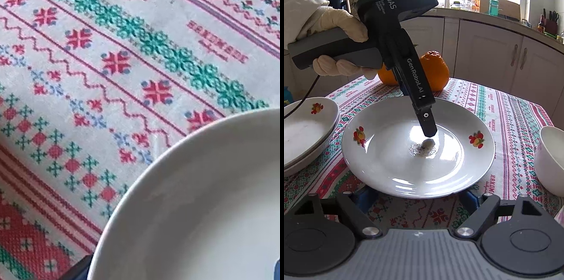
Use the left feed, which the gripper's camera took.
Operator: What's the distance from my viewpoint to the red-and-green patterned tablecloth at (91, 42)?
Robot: I'd estimate 21.2 cm.
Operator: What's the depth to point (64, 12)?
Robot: Roughly 22.1 cm from the viewpoint.
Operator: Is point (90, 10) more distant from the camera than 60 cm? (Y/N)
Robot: N
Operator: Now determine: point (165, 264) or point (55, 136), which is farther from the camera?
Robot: Point (55, 136) is more distant.
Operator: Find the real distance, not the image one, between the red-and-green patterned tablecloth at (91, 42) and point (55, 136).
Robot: 6.0 cm or so.
